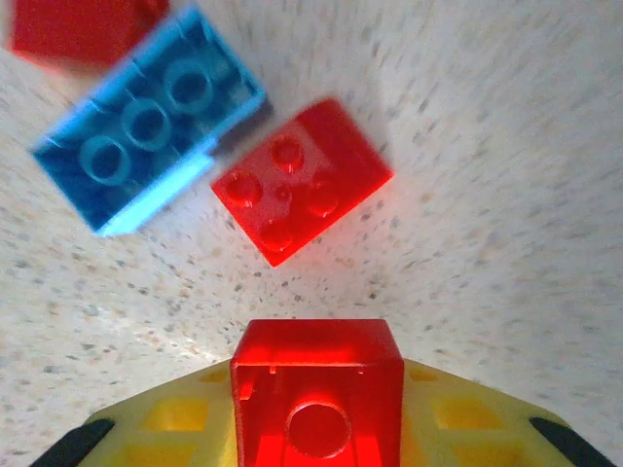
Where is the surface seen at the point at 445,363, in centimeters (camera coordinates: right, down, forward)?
(4.6, 4.3, 13.1)

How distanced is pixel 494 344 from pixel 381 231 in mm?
55

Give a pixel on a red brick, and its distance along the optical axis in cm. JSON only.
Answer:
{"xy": [316, 389], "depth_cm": 7.1}

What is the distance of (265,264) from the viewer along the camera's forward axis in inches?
5.15

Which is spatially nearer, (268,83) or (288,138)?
(288,138)

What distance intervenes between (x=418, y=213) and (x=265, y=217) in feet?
0.170

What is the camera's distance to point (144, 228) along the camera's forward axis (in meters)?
0.132

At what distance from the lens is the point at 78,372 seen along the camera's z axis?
0.453ft

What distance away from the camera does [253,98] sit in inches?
4.06

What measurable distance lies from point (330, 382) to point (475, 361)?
81mm

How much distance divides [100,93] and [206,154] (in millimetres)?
33

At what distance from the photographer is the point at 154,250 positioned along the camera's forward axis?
0.133 metres

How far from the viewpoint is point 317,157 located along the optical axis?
0.107 m

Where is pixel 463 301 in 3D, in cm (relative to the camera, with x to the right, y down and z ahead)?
(5.1, 2.2, 12.8)

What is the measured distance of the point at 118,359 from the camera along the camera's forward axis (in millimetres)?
137

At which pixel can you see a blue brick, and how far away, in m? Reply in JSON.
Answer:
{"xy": [146, 146], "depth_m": 0.107}

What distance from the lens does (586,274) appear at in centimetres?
12.6

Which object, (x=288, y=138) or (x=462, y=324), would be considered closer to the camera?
(x=288, y=138)

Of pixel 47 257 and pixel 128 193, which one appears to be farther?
pixel 47 257
